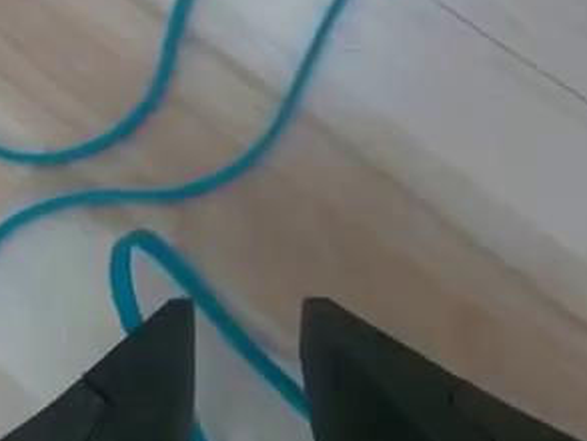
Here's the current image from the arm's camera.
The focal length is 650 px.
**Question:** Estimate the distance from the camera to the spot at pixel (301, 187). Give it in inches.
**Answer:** 5.0

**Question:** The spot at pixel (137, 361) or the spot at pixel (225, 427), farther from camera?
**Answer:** spot at pixel (225, 427)

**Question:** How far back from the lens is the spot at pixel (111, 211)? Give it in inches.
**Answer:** 5.0

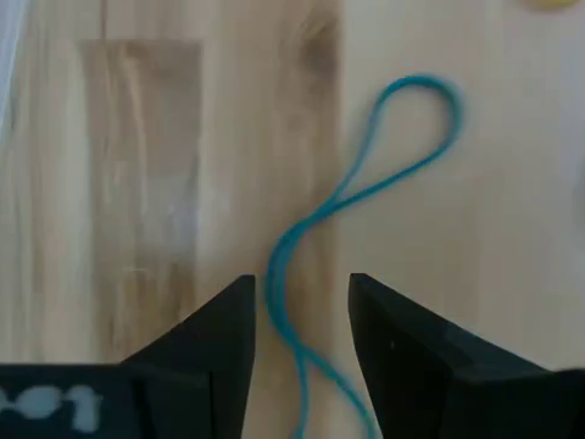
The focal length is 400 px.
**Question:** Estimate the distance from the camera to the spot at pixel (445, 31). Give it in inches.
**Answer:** 4.9

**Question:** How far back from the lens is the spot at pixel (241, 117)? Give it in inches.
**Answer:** 4.9

